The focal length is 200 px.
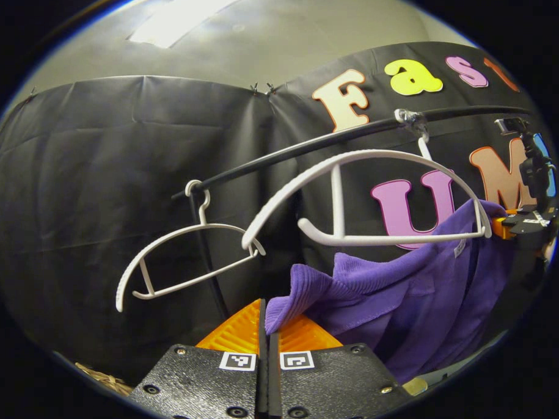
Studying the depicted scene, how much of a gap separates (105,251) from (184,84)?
808mm

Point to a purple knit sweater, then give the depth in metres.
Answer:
[415,292], 0.133 metres

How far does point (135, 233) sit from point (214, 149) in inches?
16.76

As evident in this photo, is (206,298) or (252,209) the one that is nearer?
(206,298)

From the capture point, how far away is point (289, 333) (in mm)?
89

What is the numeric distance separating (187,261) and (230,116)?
2.251ft

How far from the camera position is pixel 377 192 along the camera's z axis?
2.118 feet

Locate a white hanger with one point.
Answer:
(367,196)

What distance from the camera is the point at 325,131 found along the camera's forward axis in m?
0.78

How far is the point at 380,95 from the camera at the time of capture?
59.2 centimetres

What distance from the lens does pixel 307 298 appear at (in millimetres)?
103

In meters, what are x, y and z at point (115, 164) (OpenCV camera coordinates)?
(-0.459, -0.145, 0.394)

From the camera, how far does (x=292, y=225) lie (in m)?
0.80

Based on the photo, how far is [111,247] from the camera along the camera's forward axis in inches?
13.89

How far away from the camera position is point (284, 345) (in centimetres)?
7.7

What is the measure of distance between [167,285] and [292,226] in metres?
0.54

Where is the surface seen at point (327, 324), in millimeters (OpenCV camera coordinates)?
(39, 100, 123)

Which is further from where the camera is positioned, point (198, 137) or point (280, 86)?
point (280, 86)

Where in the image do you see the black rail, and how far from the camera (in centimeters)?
[305,146], 25.1 centimeters

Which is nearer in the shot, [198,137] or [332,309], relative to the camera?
[332,309]
